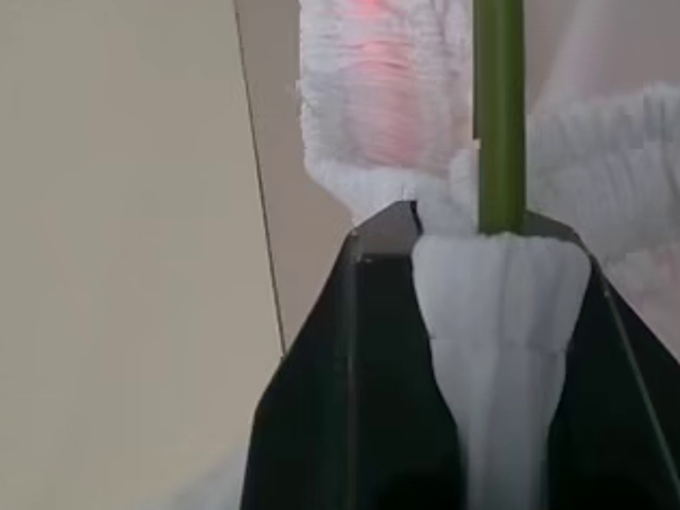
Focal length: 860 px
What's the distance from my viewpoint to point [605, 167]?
About 8.4 centimeters.
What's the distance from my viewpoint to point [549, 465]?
About 6.3 centimeters.
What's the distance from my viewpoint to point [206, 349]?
About 31.2 centimeters.
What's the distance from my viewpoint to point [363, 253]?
About 7.4 centimeters.
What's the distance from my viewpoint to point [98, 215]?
About 36.6 centimeters.
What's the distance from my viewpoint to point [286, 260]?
About 30.6 centimeters.
